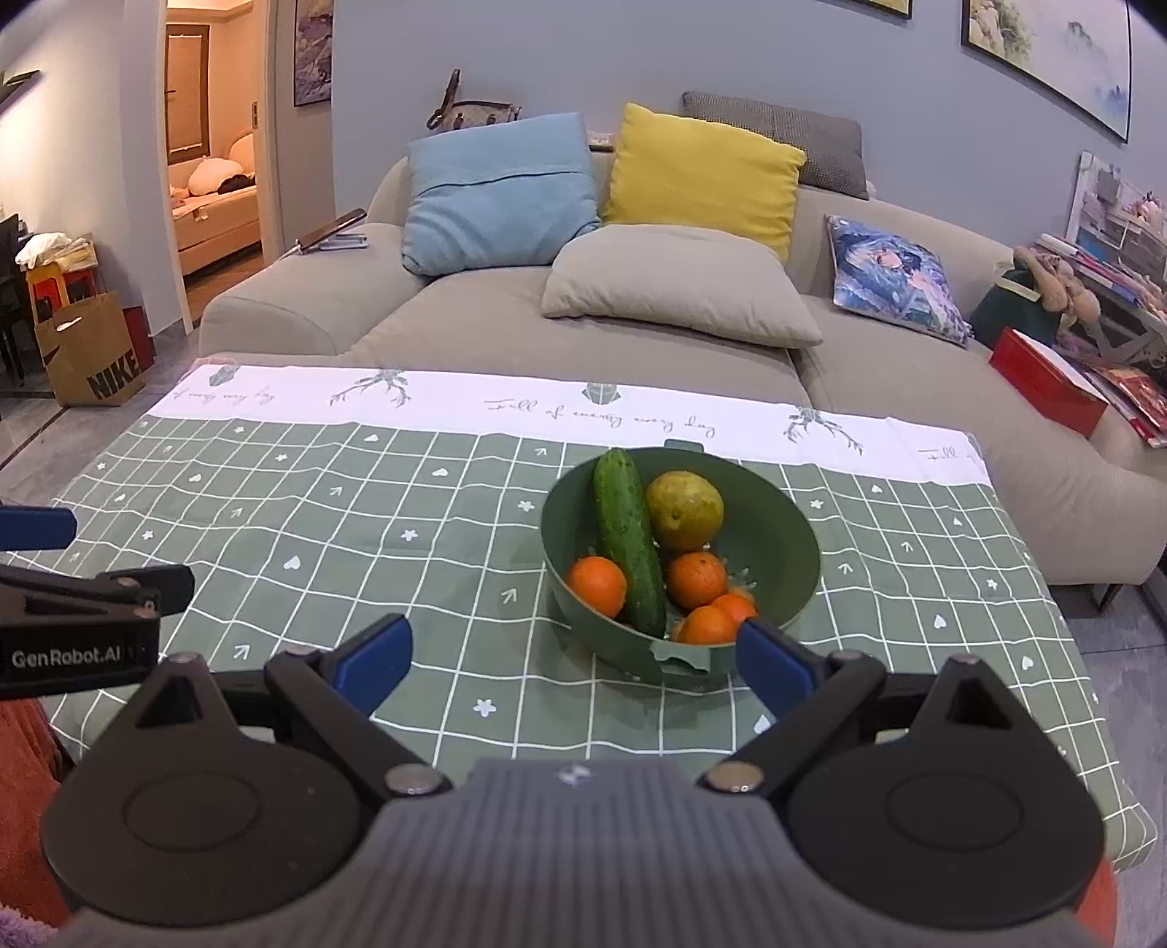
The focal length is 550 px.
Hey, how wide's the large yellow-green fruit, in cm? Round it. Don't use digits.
six centimetres

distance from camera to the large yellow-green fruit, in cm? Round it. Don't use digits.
thirty-nine centimetres

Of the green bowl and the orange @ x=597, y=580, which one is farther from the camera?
the green bowl

